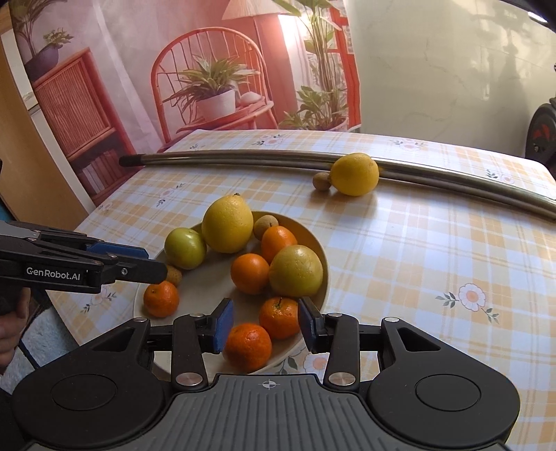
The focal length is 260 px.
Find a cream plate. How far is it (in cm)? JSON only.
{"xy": [205, 285], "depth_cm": 26.9}
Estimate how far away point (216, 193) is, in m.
0.41
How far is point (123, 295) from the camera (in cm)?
29.2
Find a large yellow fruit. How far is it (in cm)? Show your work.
Pixel: (226, 227)
Endpoints: (204, 240), (250, 210)
Span in pixels = √((250 - 204)² + (240 - 210)²) = 55 px
Physical span ≈ 5.8 cm
Distance from the camera = focal length · physical span / span in pixels = 260 · 5.8 / 55 = 27.4 cm
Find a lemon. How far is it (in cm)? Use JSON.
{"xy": [354, 174], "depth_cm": 29.2}
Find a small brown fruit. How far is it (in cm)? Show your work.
Pixel: (267, 221)
Endpoints: (253, 234), (274, 217)
Span in pixels = √((274 - 253)² + (234 - 217)²) = 27 px
Physical span ≈ 2.9 cm
Distance from the camera = focal length · physical span / span in pixels = 260 · 2.9 / 27 = 27.9 cm
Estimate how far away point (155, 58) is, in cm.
59.4
